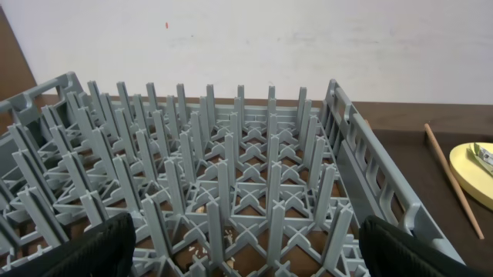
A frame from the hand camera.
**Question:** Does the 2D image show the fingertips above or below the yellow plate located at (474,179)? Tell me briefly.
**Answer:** The fingertips appear below the yellow plate located at (474,179) in the 2D image.

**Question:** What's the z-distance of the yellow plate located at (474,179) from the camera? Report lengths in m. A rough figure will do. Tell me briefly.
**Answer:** Maybe 0.35 metres.

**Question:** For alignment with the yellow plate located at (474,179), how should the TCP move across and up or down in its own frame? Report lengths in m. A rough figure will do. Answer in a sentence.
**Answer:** The gripper should go 0.32 metres right and 0.13 metres down.

